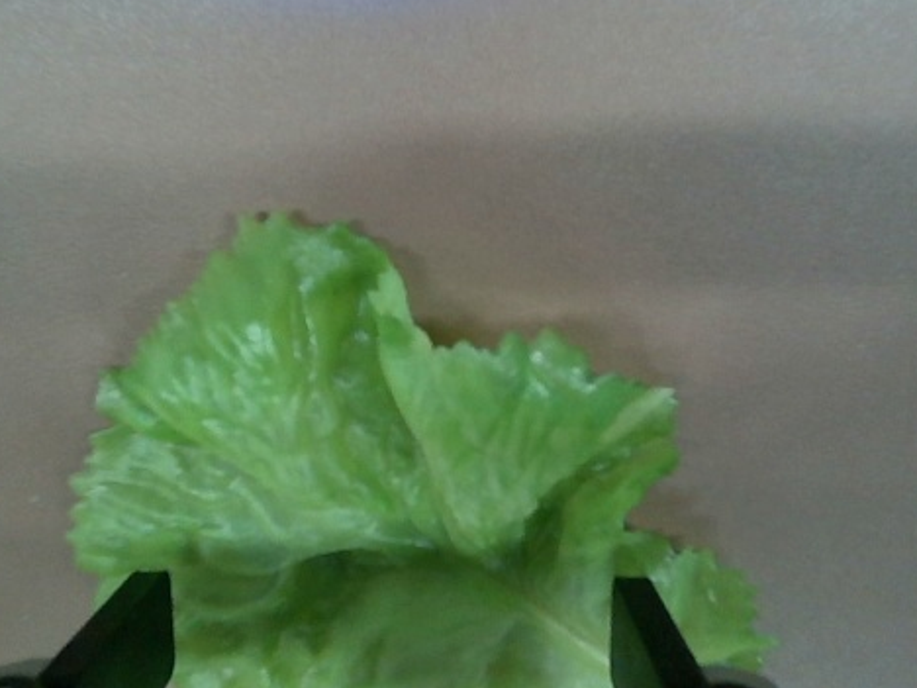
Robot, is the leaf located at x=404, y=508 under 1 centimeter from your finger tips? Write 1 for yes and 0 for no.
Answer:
0
